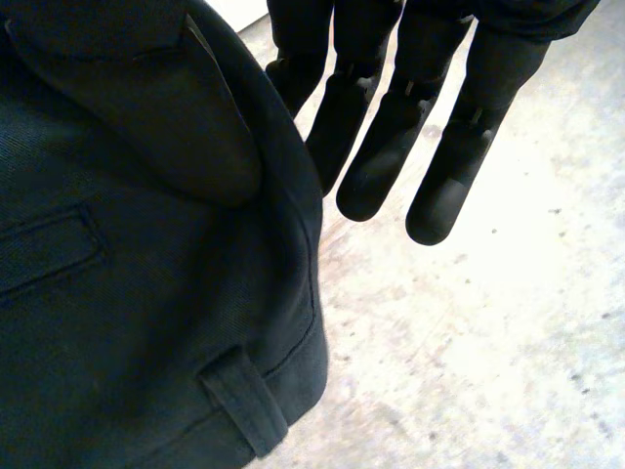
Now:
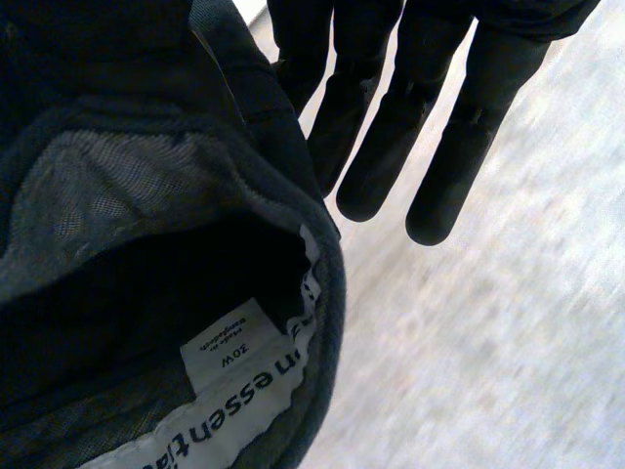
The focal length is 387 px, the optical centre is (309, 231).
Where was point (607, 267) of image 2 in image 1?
[374, 382]
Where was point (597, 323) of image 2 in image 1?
[357, 428]
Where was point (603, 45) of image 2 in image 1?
[405, 202]
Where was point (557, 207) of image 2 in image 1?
[349, 327]
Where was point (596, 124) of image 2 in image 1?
[389, 264]
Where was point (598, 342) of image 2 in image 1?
[354, 444]
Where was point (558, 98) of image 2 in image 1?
[369, 236]
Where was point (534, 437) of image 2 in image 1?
out of view
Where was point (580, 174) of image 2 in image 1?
[371, 303]
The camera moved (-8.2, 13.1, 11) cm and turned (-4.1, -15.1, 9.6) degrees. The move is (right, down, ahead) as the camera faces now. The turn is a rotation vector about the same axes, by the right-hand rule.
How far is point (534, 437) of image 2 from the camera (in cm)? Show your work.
In image 1: out of view, so can't triangulate
Depth ≈ 48.0 cm
